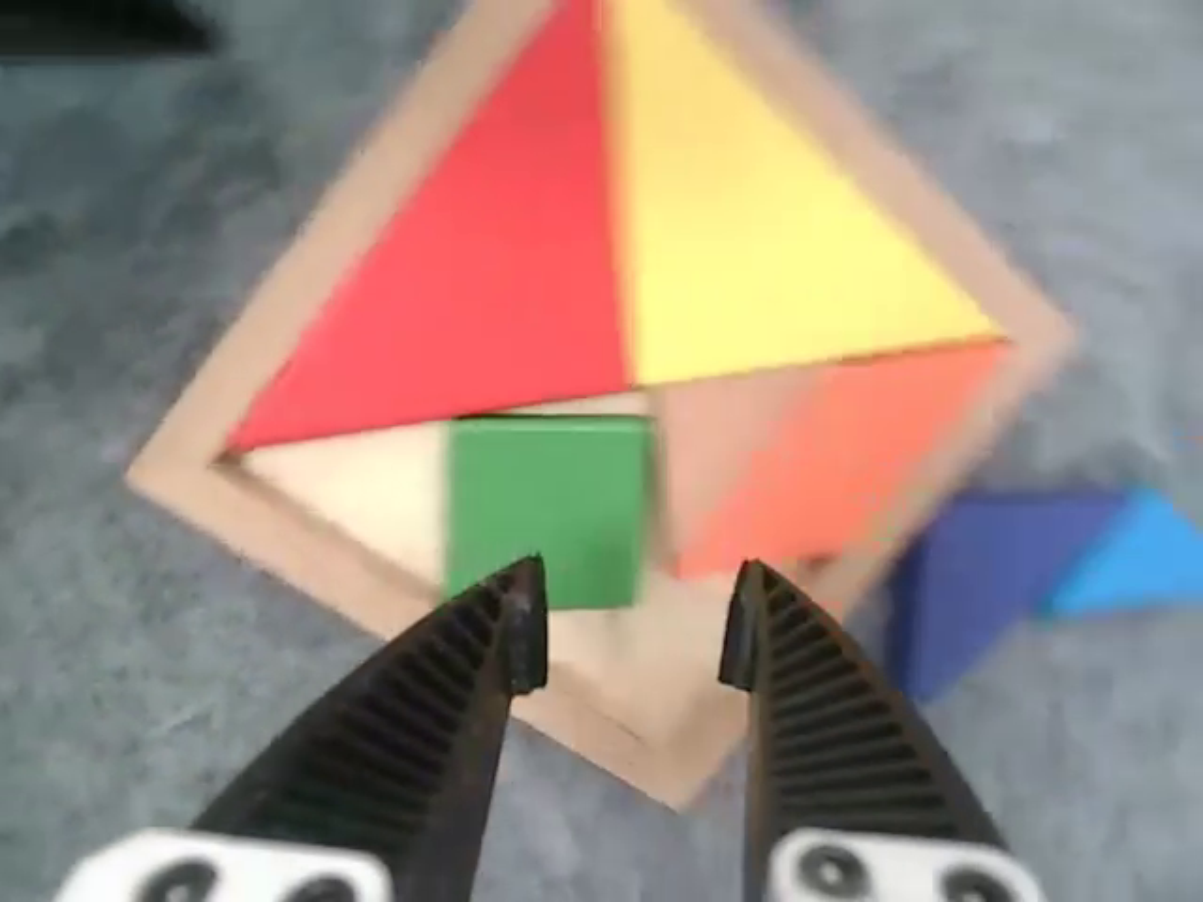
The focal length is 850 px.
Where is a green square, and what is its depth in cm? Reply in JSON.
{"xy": [549, 510], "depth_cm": 15.3}
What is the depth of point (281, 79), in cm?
13.9
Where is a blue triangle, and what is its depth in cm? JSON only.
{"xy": [1138, 566], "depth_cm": 18.1}
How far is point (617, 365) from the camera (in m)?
0.15
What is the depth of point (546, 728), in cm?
16.5
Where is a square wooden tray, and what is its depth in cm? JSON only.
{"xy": [861, 173], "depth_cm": 15.1}
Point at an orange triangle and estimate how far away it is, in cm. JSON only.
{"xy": [828, 461], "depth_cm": 16.1}
